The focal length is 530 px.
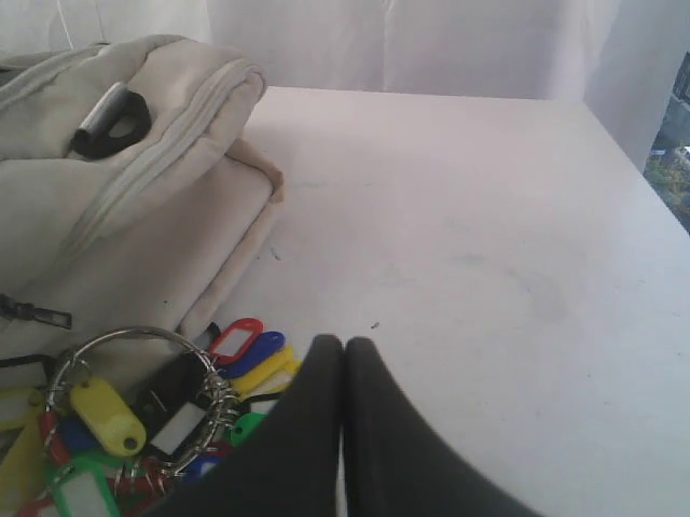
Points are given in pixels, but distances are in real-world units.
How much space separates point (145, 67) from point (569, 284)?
0.321 metres

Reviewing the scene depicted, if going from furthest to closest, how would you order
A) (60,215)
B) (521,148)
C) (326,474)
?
(521,148), (60,215), (326,474)

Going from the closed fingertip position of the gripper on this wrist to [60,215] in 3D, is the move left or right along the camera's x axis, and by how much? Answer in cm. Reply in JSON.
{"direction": "left", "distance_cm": 11.8}

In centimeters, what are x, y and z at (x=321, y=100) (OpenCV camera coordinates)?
(-2.7, -17.1, 66.8)

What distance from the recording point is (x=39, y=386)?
0.272 meters

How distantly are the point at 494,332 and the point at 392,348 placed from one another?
70 mm

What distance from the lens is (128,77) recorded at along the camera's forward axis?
31.0 centimetres

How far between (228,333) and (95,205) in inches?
5.10

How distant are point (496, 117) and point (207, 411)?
0.493 m

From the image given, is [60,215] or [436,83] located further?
[436,83]

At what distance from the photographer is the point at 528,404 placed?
1.002 feet

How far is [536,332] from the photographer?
1.152 ft

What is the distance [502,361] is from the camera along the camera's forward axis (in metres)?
0.331

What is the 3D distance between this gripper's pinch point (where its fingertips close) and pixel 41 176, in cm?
17.4

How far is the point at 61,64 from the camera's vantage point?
11.58 inches

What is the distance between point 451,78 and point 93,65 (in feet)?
1.781

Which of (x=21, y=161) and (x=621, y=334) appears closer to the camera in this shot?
(x=21, y=161)

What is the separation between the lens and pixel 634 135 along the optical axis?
75.5 cm

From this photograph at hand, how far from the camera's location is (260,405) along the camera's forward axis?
0.287 metres

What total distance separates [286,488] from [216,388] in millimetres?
241

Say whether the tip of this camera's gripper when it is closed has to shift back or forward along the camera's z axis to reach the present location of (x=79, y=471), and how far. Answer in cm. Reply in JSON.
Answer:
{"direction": "forward", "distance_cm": 12.0}

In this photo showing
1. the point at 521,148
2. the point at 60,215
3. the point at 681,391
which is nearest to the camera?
the point at 60,215

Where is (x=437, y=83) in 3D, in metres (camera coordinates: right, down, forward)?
(0.131, -0.215, 0.746)

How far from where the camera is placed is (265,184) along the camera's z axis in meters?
0.440

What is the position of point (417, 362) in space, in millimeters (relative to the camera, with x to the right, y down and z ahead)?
(46, 78, 329)

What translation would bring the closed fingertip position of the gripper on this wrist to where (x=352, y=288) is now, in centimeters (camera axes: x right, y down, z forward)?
(0.7, 0.5, 26.3)
